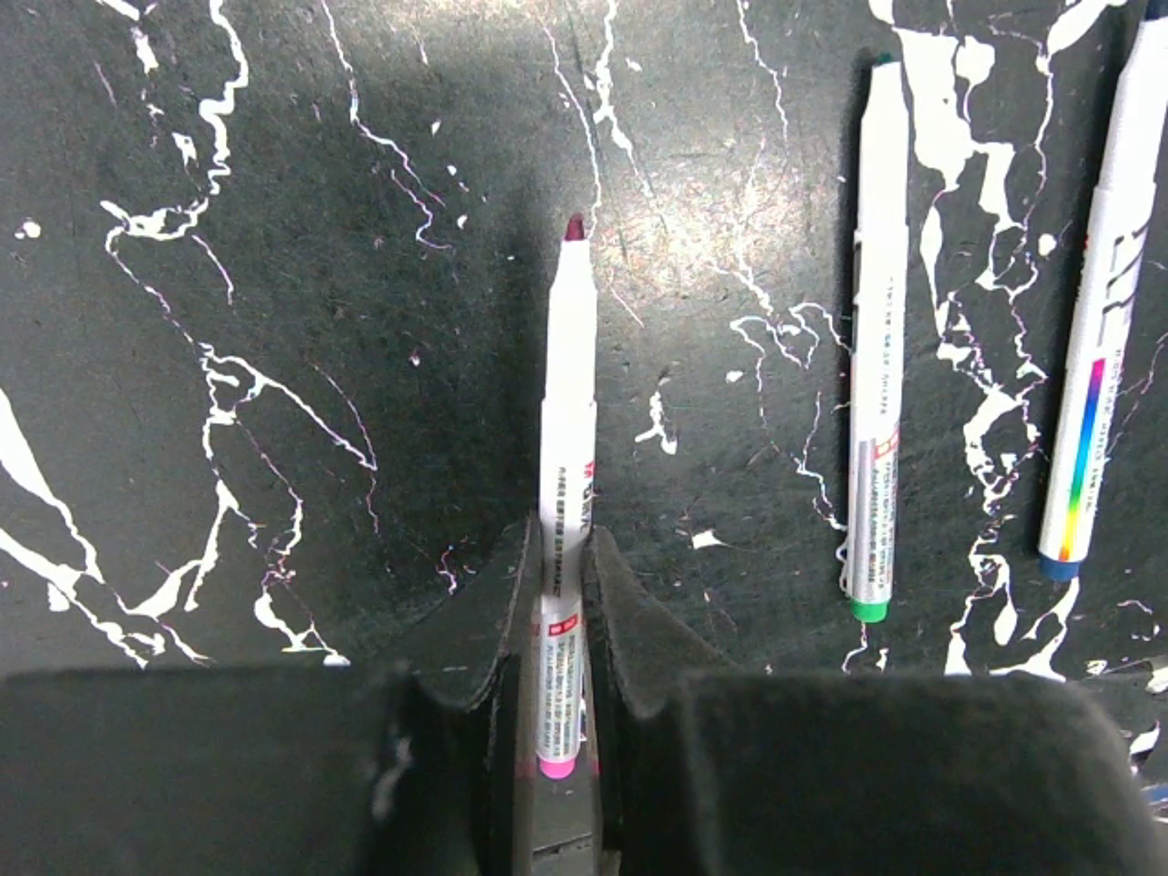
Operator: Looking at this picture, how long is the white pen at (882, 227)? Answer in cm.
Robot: It comes to about 12.8 cm.
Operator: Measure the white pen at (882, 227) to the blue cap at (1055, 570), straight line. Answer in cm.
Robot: My estimate is 10.9 cm.
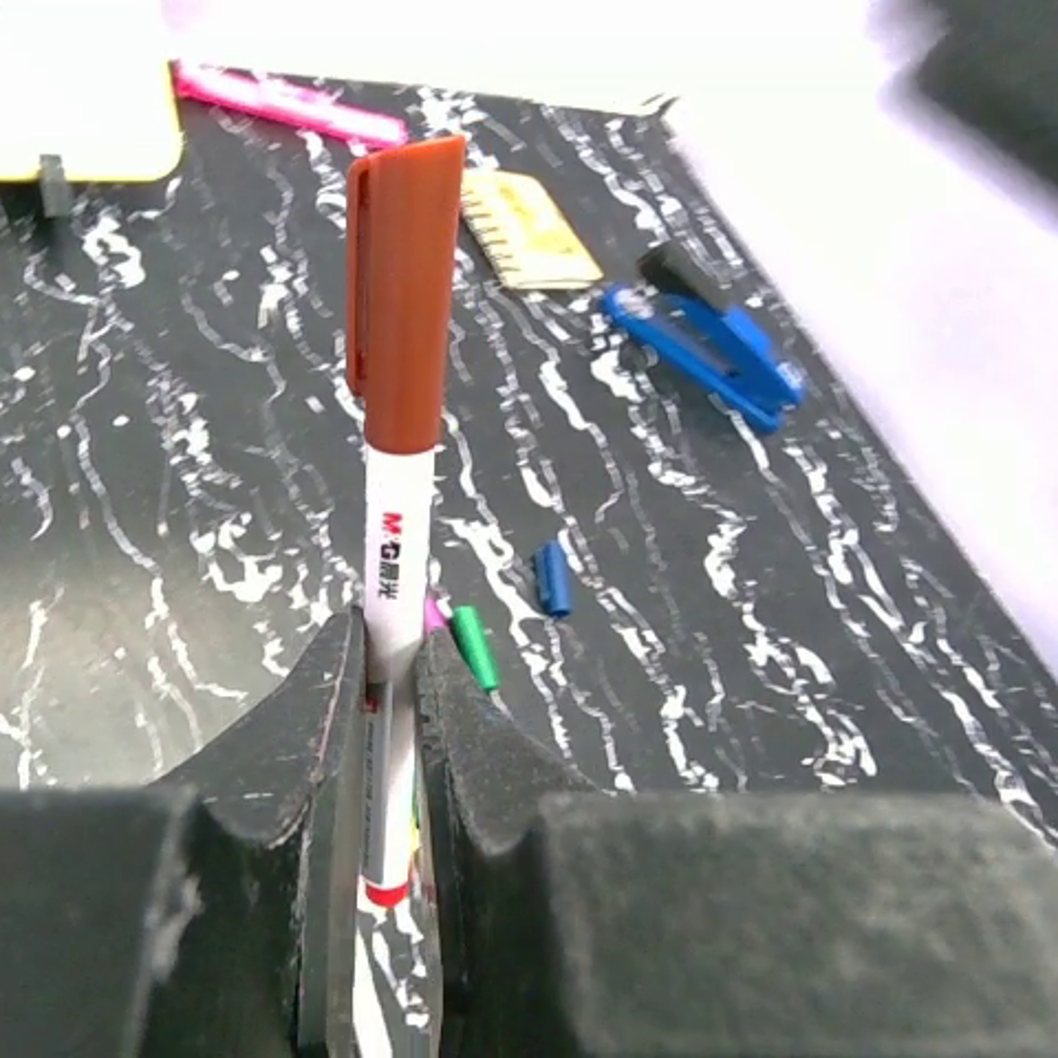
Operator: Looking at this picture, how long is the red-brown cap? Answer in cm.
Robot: It comes to about 4.0 cm.
